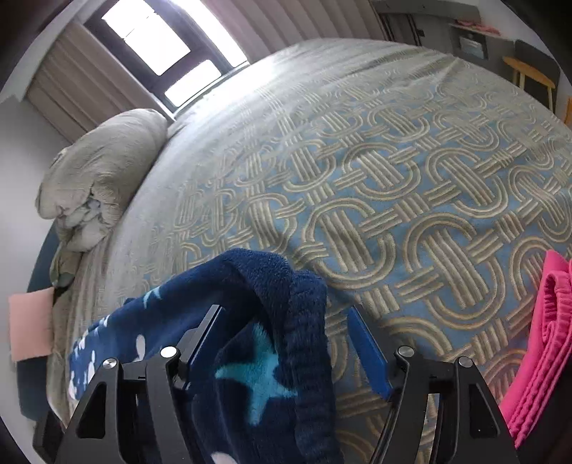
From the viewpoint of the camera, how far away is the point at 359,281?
153 millimetres

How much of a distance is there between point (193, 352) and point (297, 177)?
0.685 feet

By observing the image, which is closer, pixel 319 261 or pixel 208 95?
pixel 319 261

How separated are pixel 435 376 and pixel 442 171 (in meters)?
0.176

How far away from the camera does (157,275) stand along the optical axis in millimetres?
301

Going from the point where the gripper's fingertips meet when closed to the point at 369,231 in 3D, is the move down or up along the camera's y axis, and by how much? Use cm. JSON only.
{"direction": "up", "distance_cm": 5.1}

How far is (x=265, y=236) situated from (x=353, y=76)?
1.176ft

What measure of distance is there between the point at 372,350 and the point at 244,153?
33.6cm

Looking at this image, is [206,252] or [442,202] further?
[206,252]

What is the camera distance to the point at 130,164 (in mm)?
596

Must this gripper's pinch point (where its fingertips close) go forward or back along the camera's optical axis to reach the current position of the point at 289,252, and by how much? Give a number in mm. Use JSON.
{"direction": "forward", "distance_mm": 64}

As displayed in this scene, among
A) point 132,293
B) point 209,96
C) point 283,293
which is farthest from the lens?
point 209,96

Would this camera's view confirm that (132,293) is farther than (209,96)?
No

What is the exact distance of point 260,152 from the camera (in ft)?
1.000

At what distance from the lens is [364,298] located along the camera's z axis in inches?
5.70

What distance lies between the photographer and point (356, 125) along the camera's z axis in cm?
23.2

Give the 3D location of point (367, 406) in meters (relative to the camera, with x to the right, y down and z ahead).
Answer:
(0.052, 0.100, 0.105)

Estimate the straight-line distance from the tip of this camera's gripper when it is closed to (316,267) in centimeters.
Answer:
5.5

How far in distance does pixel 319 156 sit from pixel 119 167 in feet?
2.290

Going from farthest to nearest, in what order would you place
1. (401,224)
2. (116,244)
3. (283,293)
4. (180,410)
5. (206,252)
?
1. (116,244)
2. (206,252)
3. (401,224)
4. (283,293)
5. (180,410)

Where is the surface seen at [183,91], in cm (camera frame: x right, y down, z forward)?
(-100.0, -153.4, 155.8)

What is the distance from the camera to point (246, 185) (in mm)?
278

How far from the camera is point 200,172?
38.6cm

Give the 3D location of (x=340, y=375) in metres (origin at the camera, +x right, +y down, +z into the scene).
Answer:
(0.037, 0.084, 0.125)

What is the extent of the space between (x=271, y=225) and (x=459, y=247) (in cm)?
17.3

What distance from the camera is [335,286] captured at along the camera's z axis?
0.523ft

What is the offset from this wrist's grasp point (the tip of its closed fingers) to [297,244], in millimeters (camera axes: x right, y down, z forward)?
(10, -40, 64)
